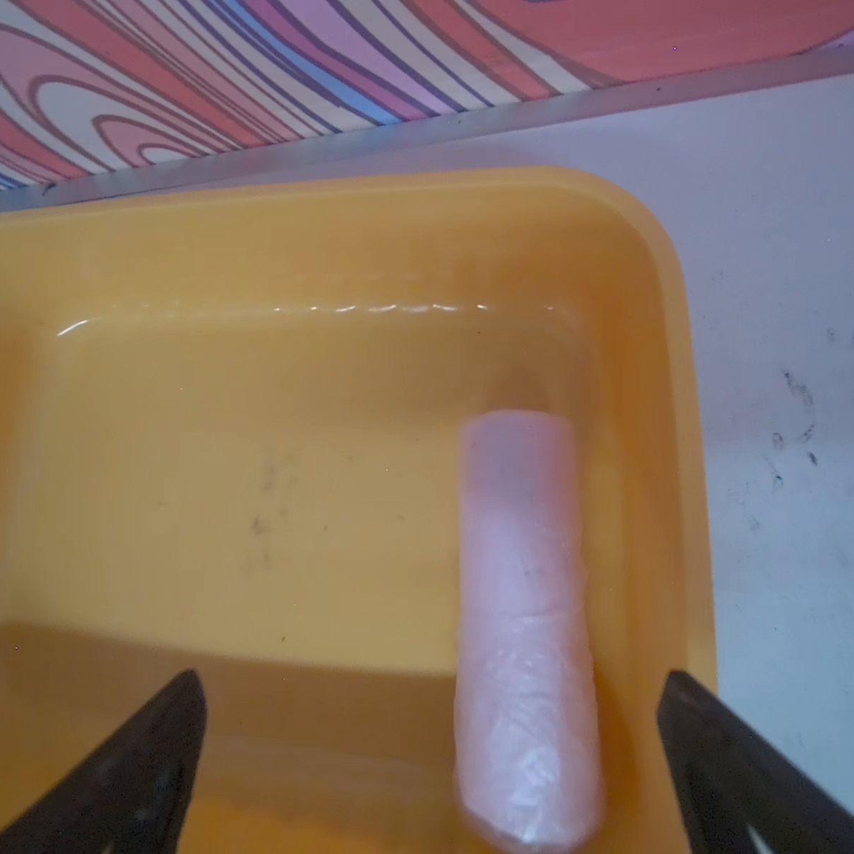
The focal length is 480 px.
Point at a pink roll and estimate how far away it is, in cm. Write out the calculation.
Location: (526, 736)
Edge pixels: (459, 637), (586, 627)
Size in the image = √((586 − 459)² + (637 − 627)²) = 127 px
Real size ≈ 4.7 cm
Depth = focal length × real size ÷ size in the image = 480 × 4.7 ÷ 127 = 17.8 cm
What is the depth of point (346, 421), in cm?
25.0
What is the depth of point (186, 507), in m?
0.257
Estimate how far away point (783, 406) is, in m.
0.217
